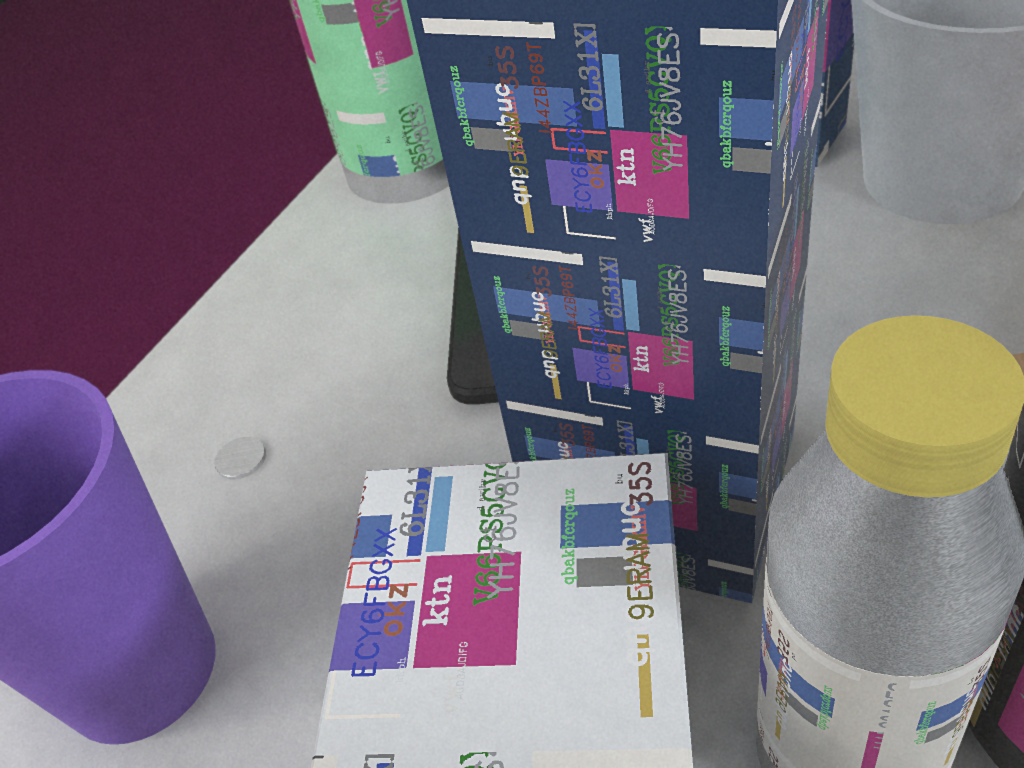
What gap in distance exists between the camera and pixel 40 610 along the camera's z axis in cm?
23.8

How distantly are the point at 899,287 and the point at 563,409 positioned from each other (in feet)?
0.61

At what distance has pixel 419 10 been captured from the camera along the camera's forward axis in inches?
7.58

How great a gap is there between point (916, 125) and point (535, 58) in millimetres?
236

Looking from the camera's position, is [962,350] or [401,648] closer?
[962,350]

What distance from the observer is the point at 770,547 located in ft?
0.66

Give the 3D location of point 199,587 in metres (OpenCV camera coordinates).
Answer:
(-0.104, 0.068, 0.333)

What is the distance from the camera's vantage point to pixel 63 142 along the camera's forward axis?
219.7 centimetres

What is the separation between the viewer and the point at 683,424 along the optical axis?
0.825 feet

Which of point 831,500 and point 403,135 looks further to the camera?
point 403,135

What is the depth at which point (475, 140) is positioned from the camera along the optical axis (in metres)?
0.21

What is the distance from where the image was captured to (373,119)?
0.44m

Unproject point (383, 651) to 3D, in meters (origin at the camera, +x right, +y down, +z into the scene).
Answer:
(-0.028, 0.058, 0.219)

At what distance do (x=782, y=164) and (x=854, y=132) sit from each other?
281mm

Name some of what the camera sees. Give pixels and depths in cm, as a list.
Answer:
- bottle (892, 553): 17.4 cm
- cup (89, 570): 24.2 cm

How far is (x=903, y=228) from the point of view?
1.334ft

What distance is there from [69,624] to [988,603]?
8.11 inches

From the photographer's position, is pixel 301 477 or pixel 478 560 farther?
pixel 301 477
